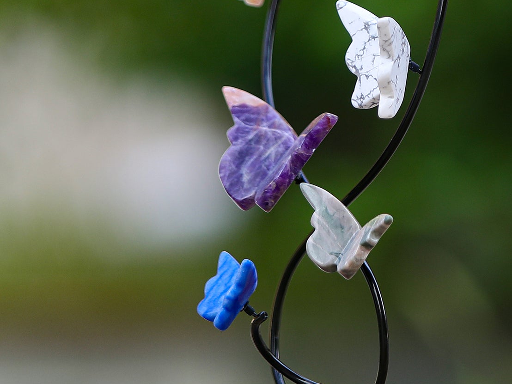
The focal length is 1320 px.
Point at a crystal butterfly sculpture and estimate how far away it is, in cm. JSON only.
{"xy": [265, 149], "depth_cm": 45.8}
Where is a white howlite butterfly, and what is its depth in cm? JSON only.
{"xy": [375, 58], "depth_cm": 44.6}
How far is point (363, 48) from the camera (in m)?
0.45
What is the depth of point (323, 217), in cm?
44.3
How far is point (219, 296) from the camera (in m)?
0.45
